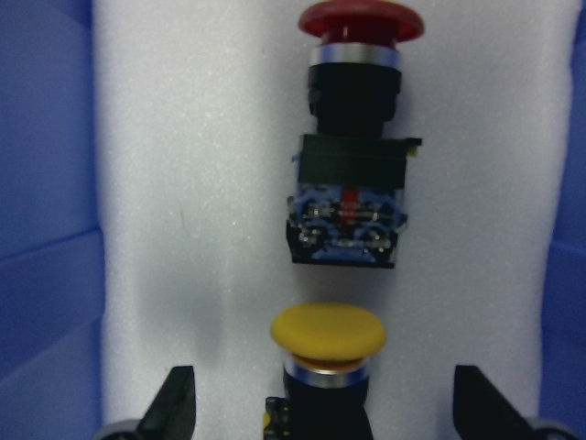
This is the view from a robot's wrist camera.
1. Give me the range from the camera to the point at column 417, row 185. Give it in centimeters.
15.9
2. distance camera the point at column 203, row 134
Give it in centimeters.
15.6
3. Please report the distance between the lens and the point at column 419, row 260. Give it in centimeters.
16.2
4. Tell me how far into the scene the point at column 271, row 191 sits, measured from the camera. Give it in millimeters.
159
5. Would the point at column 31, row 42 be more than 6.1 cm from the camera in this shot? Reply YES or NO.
YES
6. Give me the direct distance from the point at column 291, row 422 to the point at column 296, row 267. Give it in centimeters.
5.4
